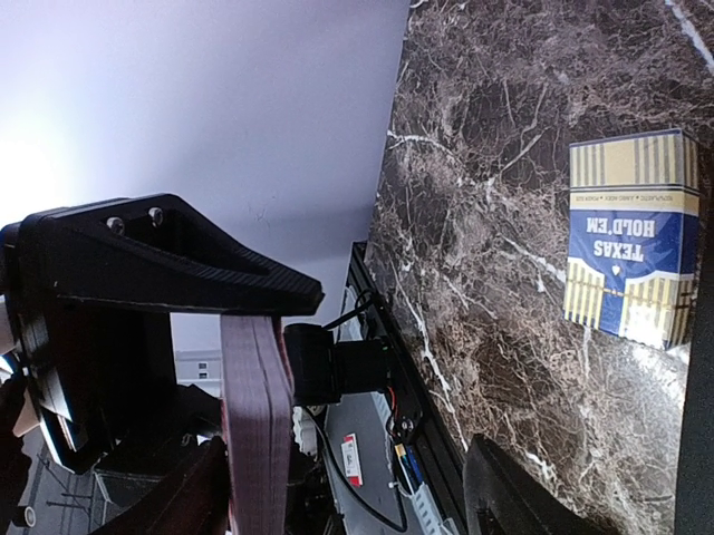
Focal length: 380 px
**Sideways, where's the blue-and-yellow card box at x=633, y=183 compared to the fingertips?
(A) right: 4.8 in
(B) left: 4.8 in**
A

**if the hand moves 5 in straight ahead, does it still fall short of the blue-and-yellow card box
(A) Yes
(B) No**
B

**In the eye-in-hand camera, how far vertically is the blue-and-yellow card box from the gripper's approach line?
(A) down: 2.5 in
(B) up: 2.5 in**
B

